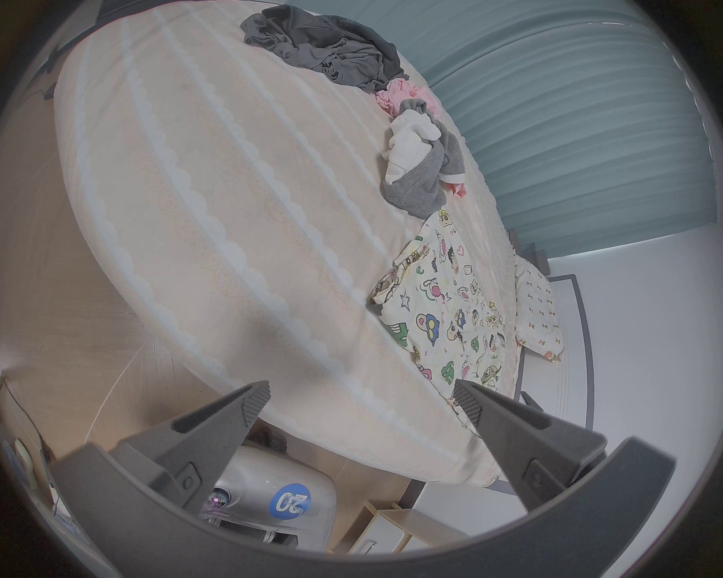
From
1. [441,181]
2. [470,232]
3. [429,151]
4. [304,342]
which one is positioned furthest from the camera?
[470,232]

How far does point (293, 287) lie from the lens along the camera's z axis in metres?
0.178

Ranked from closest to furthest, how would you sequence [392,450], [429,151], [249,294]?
[249,294], [392,450], [429,151]

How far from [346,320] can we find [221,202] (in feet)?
0.555

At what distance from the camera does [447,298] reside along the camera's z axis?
13.61 inches

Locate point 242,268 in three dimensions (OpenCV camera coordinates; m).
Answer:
(-0.101, -0.018, 0.151)

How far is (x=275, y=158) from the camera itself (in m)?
0.178

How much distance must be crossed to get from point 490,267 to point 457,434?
1.832 ft

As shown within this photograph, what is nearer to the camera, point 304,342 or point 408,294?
point 304,342

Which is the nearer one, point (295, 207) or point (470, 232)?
point (295, 207)

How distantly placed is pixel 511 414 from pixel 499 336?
2.202ft

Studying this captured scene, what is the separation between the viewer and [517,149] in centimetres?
93.7

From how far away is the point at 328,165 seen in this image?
0.226m

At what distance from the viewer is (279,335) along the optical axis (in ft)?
0.539

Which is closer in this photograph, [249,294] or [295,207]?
[249,294]

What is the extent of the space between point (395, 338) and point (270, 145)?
28.2 centimetres

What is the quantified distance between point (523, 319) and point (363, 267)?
3.487 ft

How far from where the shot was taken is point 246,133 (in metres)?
0.158

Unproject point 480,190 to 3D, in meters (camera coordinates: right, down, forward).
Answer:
(0.608, -0.500, 0.825)

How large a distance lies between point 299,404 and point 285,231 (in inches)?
6.62

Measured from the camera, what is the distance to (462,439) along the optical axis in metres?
0.370

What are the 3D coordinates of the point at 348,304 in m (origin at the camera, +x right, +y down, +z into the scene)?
(-0.013, 0.017, 0.214)

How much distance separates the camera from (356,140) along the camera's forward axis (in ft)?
0.887
